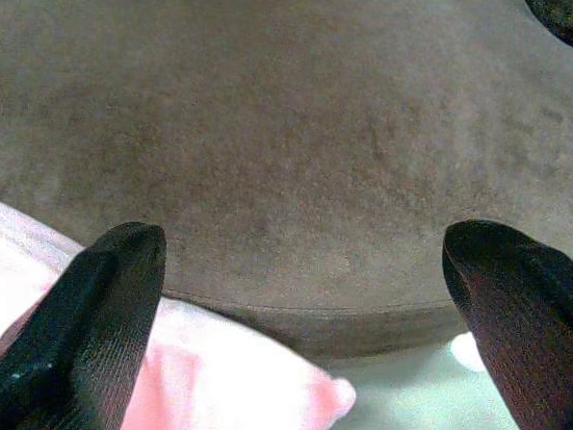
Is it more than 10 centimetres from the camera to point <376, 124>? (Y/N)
Y.
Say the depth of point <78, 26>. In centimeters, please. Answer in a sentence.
From the lens, point <78, 26> is about 31 centimetres away.
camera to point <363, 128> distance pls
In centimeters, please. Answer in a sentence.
The depth at point <363, 128> is 26 centimetres.
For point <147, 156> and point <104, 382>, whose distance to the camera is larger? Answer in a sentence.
Given point <147, 156> and point <104, 382>, the farther one from the lens is point <147, 156>.
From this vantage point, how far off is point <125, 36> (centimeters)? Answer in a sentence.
The depth of point <125, 36> is 30 centimetres.
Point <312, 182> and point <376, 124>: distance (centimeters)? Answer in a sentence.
A straight line from point <312, 182> to point <376, 124> would be 6 centimetres long.
